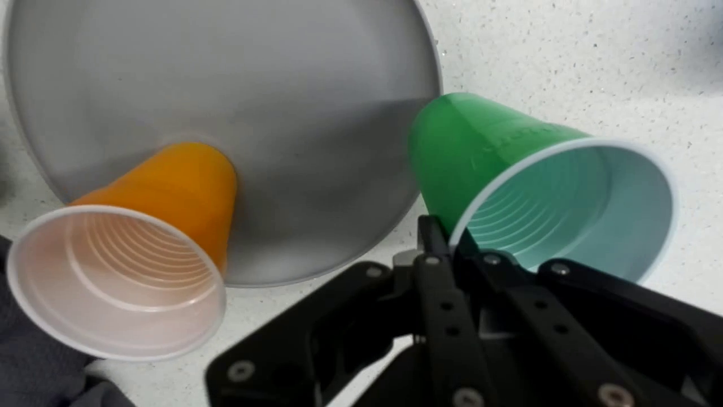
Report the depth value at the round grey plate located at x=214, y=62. Looks like 26.1 cm.
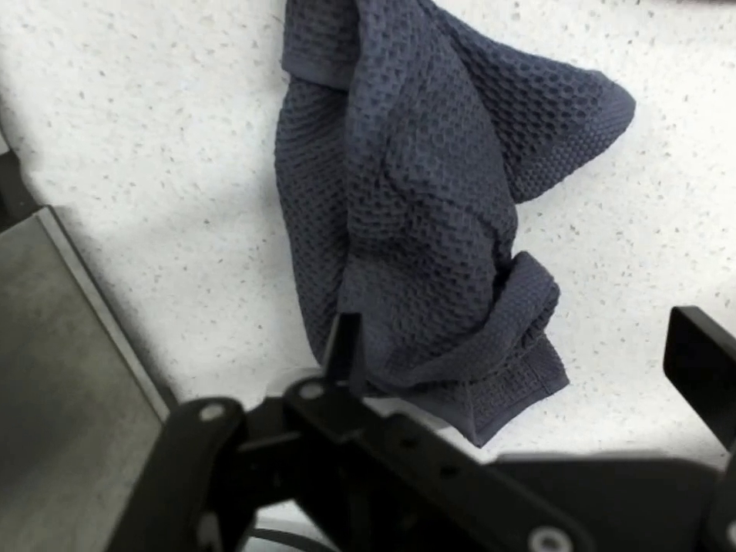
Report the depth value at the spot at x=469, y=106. Looks like 22.0 cm.
